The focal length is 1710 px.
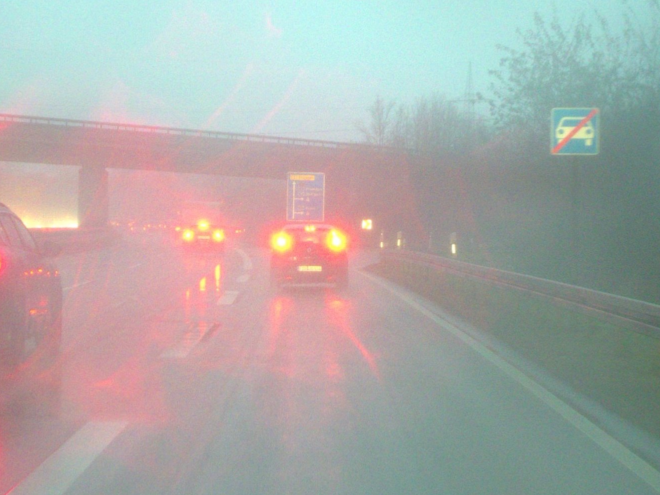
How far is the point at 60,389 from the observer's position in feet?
50.0

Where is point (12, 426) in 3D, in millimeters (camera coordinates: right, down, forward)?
(-2795, 1562, 15078)

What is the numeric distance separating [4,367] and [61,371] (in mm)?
527

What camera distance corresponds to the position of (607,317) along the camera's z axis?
857 inches

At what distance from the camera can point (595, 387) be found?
856 inches

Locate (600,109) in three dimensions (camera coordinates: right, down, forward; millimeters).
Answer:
(3451, -1745, 21778)

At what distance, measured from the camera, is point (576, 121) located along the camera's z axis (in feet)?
71.5

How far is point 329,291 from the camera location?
35.5 metres

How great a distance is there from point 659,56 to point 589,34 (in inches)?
36.4

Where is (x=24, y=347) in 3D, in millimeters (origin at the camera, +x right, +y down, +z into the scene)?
(-2692, 877, 15099)

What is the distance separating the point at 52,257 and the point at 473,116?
26.9ft

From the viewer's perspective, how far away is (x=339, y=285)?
35.6m

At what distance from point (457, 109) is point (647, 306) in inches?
137

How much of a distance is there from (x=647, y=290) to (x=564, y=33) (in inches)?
134

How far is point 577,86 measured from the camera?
21.8 m

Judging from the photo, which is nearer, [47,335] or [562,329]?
[47,335]

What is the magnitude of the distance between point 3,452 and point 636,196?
979 centimetres

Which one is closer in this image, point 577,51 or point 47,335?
point 47,335

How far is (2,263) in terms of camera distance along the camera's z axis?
49.6 ft

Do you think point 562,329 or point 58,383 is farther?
point 562,329

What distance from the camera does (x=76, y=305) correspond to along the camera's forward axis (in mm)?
15142
